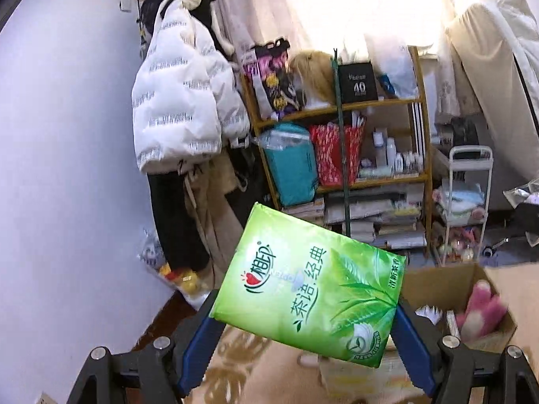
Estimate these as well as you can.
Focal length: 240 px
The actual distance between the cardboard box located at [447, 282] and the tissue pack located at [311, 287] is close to 33 cm.
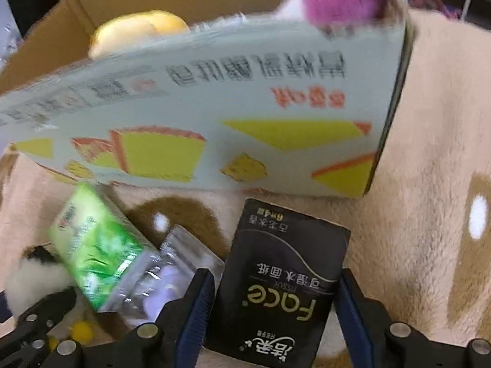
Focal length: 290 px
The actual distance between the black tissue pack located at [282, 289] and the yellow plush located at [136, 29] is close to 16 cm.
